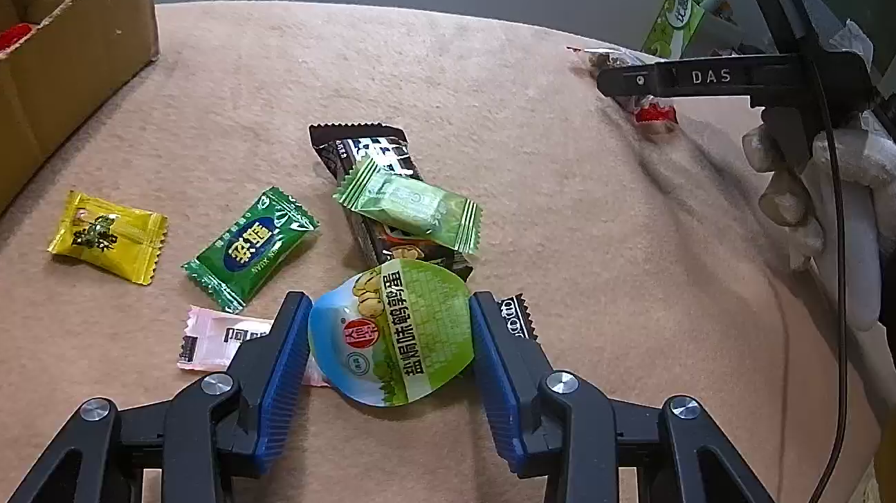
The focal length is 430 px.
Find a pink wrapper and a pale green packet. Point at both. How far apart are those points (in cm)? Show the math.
Pink wrapper: pixel (221, 339), depth ~ 11.7 cm
Pale green packet: pixel (409, 210), depth ~ 13.5 cm
Gap across the image ~ 6.9 cm
Depth gap = 13.5 - 11.7 = 1.8 cm
Distance = sqrt(gap across the image**2 + depth gap**2) = sqrt(6.9**2 + 1.8**2) = 7.1 cm
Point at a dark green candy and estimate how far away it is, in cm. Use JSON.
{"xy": [250, 249], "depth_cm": 13.8}
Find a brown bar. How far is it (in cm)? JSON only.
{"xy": [364, 150], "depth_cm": 16.2}
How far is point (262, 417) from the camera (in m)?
0.07
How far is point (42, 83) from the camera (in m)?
0.13
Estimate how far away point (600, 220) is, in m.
0.18
